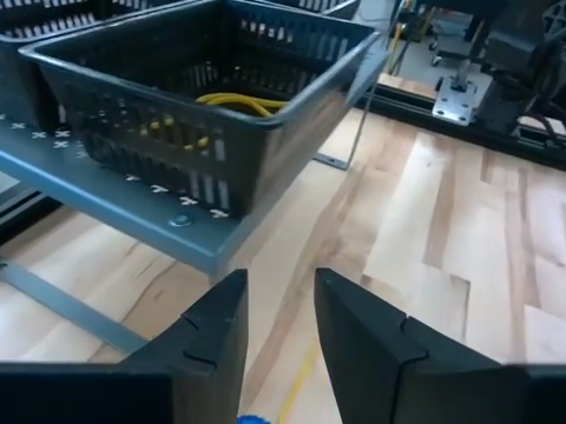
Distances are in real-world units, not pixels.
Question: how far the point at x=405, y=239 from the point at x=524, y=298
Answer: Approximately 10.8 centimeters

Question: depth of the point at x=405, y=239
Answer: Approximately 38.0 centimeters

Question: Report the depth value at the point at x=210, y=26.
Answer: Approximately 24.7 centimeters

